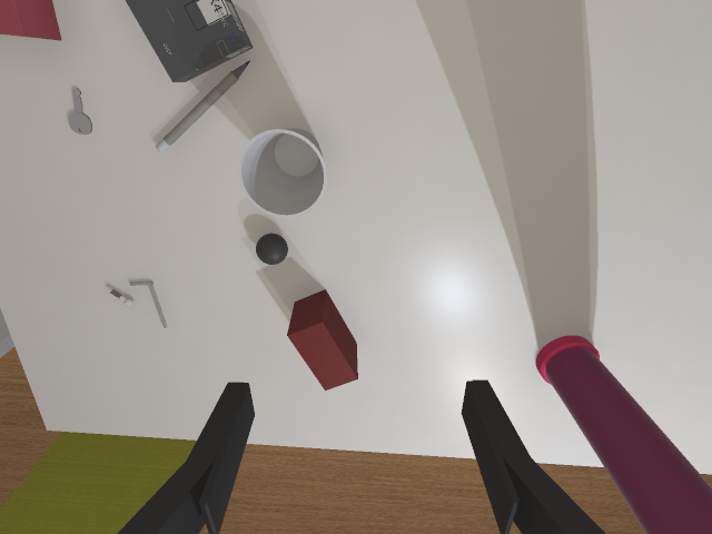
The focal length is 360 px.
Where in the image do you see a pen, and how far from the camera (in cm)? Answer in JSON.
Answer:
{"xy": [200, 108], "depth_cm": 39.1}

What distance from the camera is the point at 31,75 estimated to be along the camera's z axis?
382mm

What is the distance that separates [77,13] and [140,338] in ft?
1.33

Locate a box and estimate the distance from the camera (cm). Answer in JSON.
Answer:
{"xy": [191, 33], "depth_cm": 34.0}

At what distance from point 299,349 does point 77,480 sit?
4.834ft

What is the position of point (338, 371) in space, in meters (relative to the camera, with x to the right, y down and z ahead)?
(-0.023, 0.138, 0.481)

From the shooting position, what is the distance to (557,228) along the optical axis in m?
0.48

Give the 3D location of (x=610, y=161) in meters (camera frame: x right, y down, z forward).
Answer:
(0.306, -0.127, 0.438)

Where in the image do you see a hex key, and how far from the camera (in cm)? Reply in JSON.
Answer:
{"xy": [155, 298], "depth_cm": 50.6}

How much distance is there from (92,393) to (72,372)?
0.05 metres

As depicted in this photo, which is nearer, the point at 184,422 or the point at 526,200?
the point at 526,200

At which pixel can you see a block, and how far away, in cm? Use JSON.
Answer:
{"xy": [324, 340], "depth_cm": 45.7}

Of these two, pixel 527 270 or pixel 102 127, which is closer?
pixel 102 127

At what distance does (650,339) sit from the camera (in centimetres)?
56.8

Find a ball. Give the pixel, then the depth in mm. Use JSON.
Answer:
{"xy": [272, 248], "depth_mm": 440}

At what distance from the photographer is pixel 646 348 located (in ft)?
1.89

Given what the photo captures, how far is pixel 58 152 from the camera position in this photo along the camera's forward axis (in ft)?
1.37

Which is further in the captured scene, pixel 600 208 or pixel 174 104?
pixel 600 208

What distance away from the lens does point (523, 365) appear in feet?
1.93

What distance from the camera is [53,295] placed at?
50.6 centimetres

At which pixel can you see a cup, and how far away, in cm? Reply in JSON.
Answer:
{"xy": [283, 172], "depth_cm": 42.6}

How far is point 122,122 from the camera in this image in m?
0.41

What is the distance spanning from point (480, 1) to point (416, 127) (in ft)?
0.42
